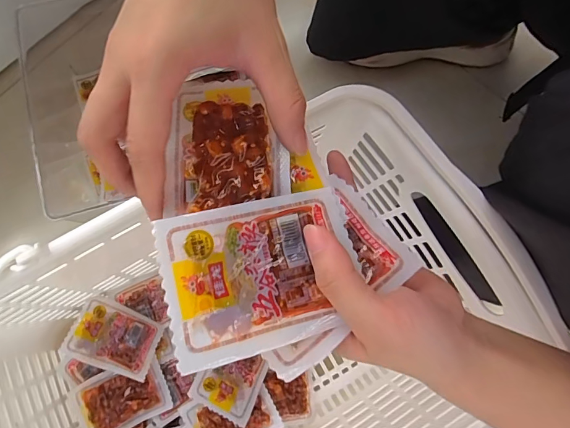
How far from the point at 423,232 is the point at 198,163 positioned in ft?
0.763

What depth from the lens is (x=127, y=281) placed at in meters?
0.442

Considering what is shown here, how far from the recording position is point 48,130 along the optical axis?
487mm

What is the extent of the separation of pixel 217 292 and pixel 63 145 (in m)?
0.409

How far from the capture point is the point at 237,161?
0.647ft

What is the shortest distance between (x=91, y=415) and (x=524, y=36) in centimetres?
71.3

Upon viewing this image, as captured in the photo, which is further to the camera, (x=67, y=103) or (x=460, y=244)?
(x=67, y=103)

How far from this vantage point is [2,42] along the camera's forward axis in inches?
18.78

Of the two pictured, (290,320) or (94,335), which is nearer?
(290,320)

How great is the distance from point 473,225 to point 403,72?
0.333 metres

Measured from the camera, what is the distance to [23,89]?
508 mm

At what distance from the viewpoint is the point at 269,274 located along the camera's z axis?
0.623 ft

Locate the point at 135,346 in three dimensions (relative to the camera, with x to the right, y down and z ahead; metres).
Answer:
(-0.163, 0.142, 0.414)

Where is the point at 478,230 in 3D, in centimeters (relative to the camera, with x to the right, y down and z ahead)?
(13.7, 1.0, 30.1)

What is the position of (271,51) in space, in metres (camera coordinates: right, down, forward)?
(-0.006, -0.076, 0.174)

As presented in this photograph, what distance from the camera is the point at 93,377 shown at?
1.316 ft

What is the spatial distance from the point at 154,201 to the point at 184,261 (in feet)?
0.112

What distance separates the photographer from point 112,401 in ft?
1.318

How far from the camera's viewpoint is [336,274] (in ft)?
0.591

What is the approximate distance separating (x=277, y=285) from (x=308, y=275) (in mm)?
16

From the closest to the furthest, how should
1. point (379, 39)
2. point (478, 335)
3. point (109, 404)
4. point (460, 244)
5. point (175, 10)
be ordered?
point (175, 10) < point (478, 335) < point (460, 244) < point (109, 404) < point (379, 39)

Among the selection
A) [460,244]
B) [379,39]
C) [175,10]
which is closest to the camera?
[175,10]
